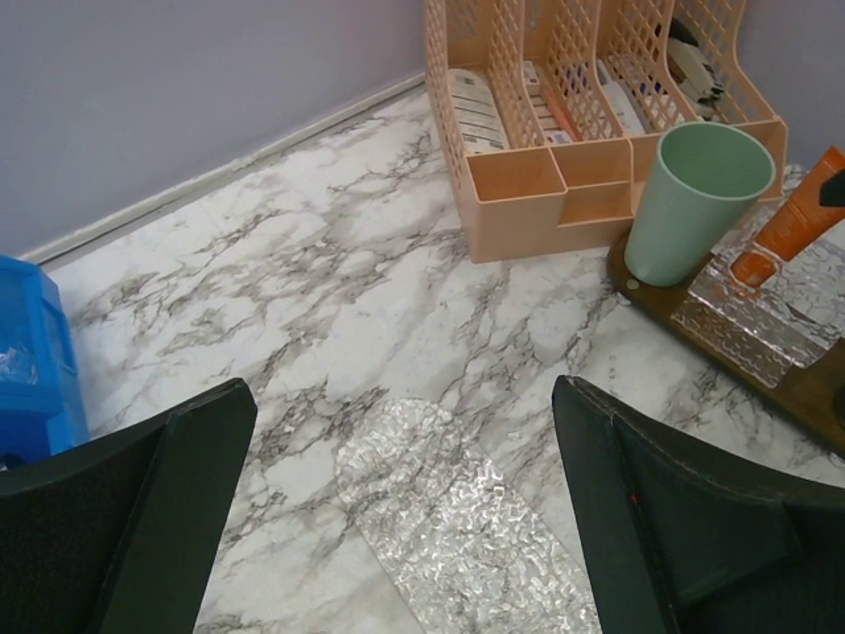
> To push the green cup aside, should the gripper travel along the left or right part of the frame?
right
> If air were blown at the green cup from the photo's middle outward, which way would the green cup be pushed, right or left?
right
